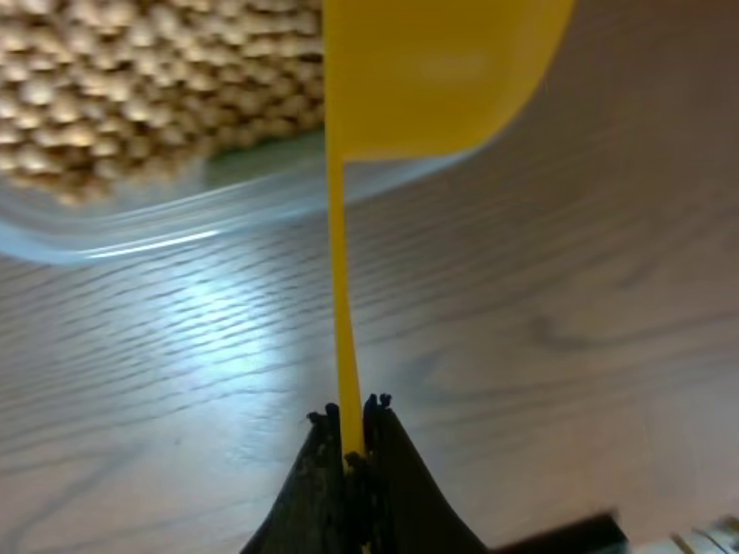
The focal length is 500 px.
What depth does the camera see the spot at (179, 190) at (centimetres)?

12.9 centimetres

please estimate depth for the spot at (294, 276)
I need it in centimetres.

22.1 centimetres

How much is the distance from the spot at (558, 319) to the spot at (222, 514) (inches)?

8.5 inches

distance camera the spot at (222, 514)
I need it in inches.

11.1 inches

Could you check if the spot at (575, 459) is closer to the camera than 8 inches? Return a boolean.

false

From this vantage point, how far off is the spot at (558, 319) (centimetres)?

27.1 centimetres

